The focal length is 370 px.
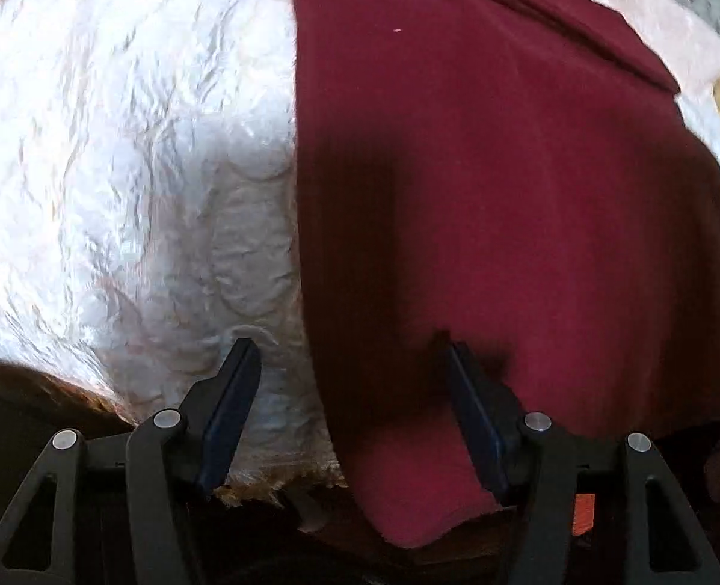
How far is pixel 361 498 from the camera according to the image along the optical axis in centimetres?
12.2

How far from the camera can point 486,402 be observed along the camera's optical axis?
0.089 m

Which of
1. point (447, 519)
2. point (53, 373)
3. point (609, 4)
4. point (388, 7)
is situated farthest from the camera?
point (609, 4)

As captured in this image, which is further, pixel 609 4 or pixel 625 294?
pixel 609 4

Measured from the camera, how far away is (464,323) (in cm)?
13.0

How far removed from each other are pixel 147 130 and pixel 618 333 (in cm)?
23.1

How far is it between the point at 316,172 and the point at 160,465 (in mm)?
103

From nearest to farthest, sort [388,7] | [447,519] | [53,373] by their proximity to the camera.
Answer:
[53,373], [447,519], [388,7]

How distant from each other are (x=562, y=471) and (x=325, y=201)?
4.21 inches

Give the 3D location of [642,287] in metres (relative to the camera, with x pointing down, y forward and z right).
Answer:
(0.001, 0.161, 0.156)

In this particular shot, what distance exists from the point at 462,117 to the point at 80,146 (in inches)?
6.26

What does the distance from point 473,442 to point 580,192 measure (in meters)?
0.138

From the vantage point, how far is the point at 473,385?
0.318 ft

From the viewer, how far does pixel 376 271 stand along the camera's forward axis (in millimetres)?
124

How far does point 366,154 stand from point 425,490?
0.422 feet

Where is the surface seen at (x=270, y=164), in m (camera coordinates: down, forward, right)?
(-0.045, 0.123, -0.032)

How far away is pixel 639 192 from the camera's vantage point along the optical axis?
0.556 feet

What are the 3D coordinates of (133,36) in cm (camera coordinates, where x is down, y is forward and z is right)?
(-11.9, 12.0, -10.8)

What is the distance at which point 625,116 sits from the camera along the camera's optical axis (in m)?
0.172

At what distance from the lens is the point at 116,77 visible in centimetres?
11.3

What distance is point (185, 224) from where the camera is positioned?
0.113 meters

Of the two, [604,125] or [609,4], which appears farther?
[609,4]
